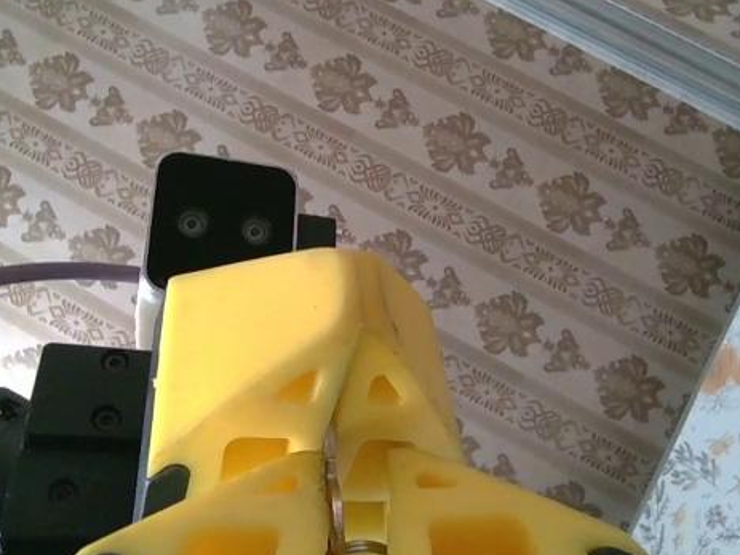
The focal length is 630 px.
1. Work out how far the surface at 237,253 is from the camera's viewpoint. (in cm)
17.7 centimetres
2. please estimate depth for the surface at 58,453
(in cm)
13.5 centimetres
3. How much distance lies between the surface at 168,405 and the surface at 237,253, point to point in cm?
9.1 centimetres
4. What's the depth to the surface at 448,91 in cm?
65.9 centimetres
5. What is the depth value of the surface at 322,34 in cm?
66.0 centimetres
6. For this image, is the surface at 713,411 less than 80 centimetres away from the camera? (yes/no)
Yes
